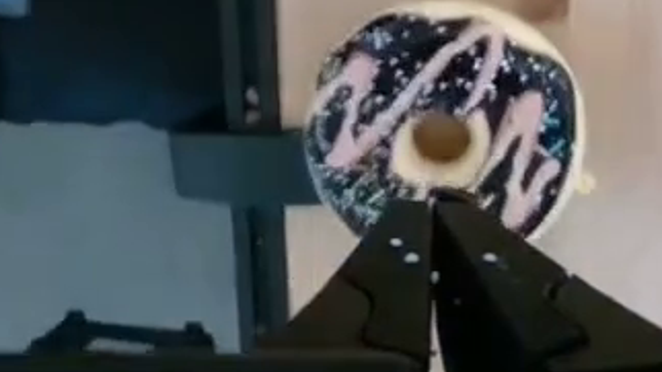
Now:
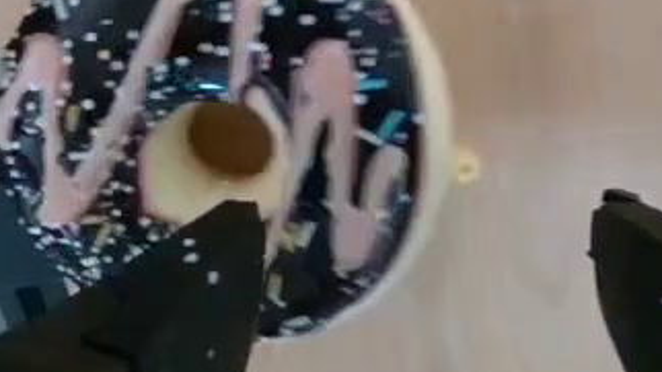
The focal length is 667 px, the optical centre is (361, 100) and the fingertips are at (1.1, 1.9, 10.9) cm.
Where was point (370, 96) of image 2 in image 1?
[548, 127]
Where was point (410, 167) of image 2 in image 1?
[561, 174]
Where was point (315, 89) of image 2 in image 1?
[518, 117]
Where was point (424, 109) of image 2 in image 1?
[575, 141]
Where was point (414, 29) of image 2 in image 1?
[577, 93]
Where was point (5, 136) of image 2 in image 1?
[321, 106]
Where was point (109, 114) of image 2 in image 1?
[391, 107]
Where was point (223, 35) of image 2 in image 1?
[472, 76]
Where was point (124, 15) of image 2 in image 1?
[416, 53]
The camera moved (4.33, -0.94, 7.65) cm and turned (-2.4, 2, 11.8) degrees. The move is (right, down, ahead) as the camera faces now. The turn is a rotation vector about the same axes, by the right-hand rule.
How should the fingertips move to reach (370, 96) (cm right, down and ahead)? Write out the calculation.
Match in image 1: (548, 127)
Lens distortion: small
Corrected for the turn = (548, 127) rotated by (2.4, -2, -11.8) degrees = (522, 63)
Shift in x = 522 - 370 = 152 px
Pixels from centre = 522 - 361 = 161 px
Depth = (focal length × move right - pixels from centre × move ahead) / shift = (667 × 4.33 - 161 × 7.65) / 152 = (2888.11 - 1231.65) / 152 = 1656.46 / 152 = 10.9 cm
Right of the camera = (x - centre x) × depth / focal length = (370 - 361) × 10.9 / 667 = 0.1 cm
Down from the camera = (y - centre y) × depth / focal length = (96 - 100) × 10.9 / 667 = -0.1 cm
From the fingertips = (right, down, depth) - fingertips = (0.1, -0.1, 10.9) - (1.1, 1.9, 10.9) = (-1.0, -2.0, 0.0) cm
Between the fingers? maybe
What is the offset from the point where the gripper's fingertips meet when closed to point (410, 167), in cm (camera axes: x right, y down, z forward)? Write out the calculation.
Match in image 1: (561, 174)
Lens distortion: small
Corrected for the turn = (561, 174) rotated by (2.4, -2, -11.8) degrees = (543, 106)
Shift in x = 543 - 410 = 133 px
Pixels from centre = 543 - 361 = 182 px
Depth = (focal length × move right - pixels from centre × move ahead) / shift = (667 × 4.33 - 182 × 7.65) / 133 = (2888.11 - 1392.3) / 133 = 1495.81 / 133 = 11.2 cm
Right of the camera = (x - centre x) × depth / focal length = (410 - 361) × 11.2 / 667 = 0.8 cm
Down from the camera = (y - centre y) × depth / focal length = (167 - 100) × 11.2 / 667 = 1.1 cm
From the fingertips = (right, down, depth) - fingertips = (0.8, 1.1, 11.2) - (1.1, 1.9, 10.9) = (-0.3, -0.8, 0.3) cm
Between the fingers? maybe
